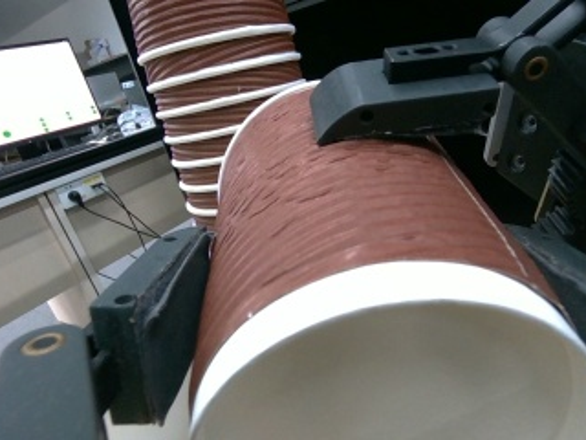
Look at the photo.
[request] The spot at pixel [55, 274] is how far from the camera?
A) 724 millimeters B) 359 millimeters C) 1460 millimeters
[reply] C)
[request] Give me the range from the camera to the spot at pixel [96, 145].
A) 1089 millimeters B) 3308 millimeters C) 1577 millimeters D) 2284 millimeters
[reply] A)
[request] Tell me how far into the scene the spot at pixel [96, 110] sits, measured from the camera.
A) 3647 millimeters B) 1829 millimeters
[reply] B)
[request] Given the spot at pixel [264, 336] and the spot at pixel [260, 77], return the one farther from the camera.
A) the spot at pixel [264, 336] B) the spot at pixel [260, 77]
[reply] B)
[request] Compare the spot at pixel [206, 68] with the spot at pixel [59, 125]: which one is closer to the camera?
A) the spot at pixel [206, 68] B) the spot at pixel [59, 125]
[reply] A)
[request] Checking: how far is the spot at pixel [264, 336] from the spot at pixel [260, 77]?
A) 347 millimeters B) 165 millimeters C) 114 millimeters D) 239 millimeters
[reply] B)
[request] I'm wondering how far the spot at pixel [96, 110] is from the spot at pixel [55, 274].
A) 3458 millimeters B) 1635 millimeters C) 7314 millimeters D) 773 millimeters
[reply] D)
